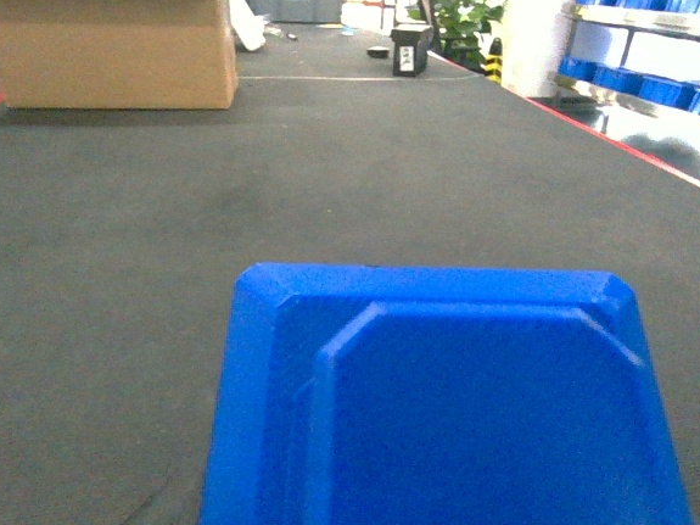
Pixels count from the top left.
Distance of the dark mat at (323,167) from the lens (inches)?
Depth: 31.8 inches.
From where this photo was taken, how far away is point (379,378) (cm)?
6.0 centimeters from the camera.
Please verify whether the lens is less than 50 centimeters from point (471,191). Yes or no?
No.
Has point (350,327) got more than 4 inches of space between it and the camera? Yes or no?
No.
